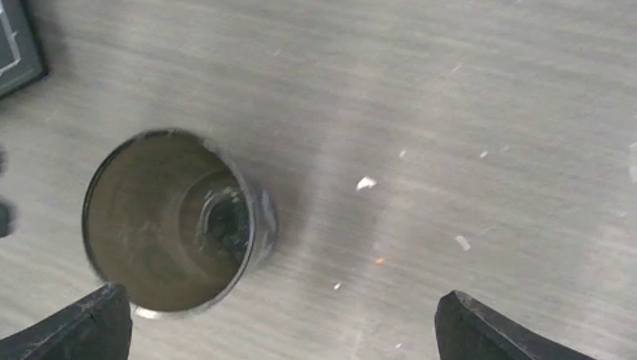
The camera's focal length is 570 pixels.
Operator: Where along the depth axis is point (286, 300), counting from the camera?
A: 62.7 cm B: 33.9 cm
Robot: B
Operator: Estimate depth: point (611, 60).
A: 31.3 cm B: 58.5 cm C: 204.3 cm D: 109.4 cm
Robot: A
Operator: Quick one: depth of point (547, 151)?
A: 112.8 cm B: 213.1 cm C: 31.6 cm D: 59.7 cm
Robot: C
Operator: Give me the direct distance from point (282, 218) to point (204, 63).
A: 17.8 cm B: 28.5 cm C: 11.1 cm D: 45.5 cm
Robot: C
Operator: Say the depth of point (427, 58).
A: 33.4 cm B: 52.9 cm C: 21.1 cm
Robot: A
